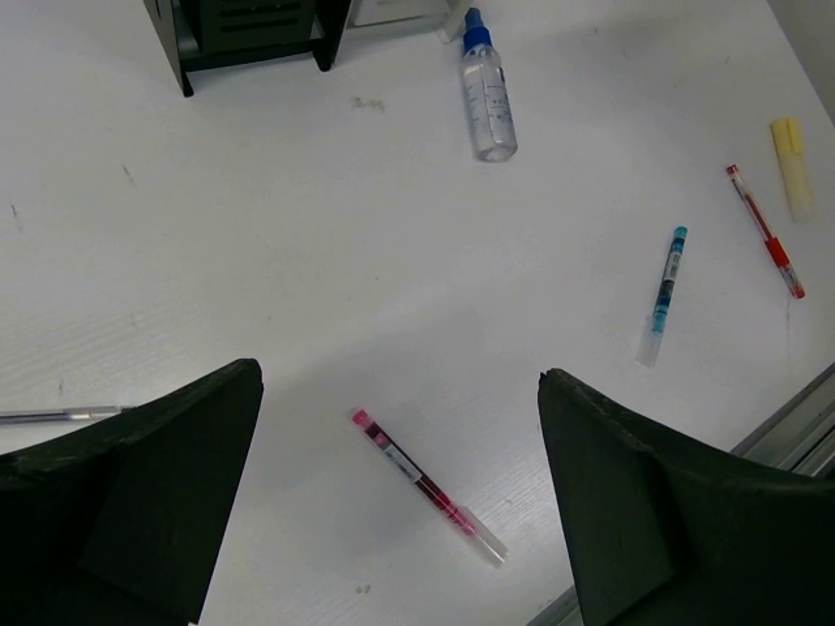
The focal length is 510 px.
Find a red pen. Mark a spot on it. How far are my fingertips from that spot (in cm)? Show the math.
Where the fingertips would meet: at (396, 375), depth ≈ 14.9 cm
Red pen: at (462, 518), depth ≈ 34.1 cm
Forward = object depth − fingertip depth = 34.1 − 14.9 = 19.2 cm
Right of the fingertips ≈ 3.6 cm
Down from the fingertips ≈ 11.7 cm
Straight-line distance = √(forward² + right² + down²) = √(19.2² + 3.6² + 11.7²) = 22.8 cm
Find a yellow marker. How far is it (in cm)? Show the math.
Pixel: (787, 127)
Opposite edges: (784, 119), (807, 221)
Span in the image = √((807 − 784)² + (221 − 119)²) = 105 px
Real span ≈ 11.3 cm
Distance = focal length × real span / span in the image = 510 × 11.3 / 105 = 54.9 cm
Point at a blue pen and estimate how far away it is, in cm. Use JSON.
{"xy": [676, 248], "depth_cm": 46.0}
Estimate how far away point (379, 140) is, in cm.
38.5
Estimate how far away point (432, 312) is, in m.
0.370
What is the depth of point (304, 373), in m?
0.330
